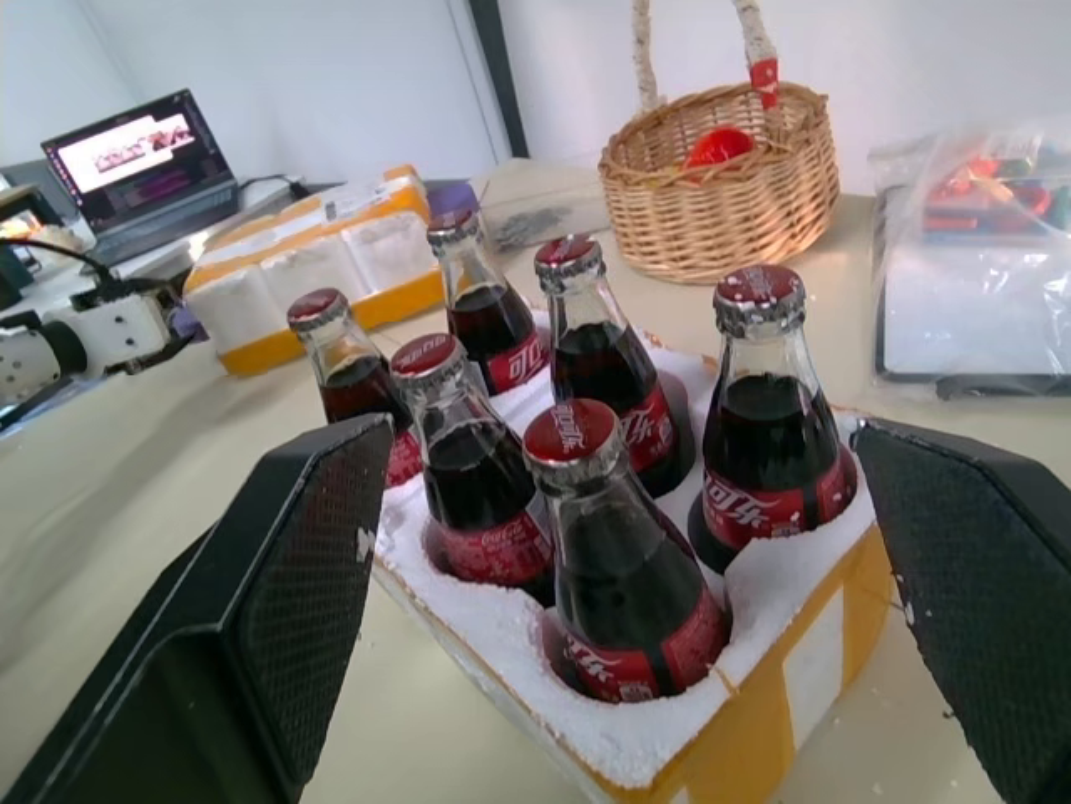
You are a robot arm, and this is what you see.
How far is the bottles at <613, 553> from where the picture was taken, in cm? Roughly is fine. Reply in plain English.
The distance from the camera to the bottles at <613, 553> is 17 cm.
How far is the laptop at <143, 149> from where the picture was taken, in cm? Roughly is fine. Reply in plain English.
The distance from the camera to the laptop at <143, 149> is 148 cm.
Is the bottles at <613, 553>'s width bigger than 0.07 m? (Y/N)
N
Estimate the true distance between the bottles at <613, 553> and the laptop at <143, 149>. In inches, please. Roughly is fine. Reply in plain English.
Measured in 3D, the distance from the bottles at <613, 553> to the laptop at <143, 149> is 67 in.
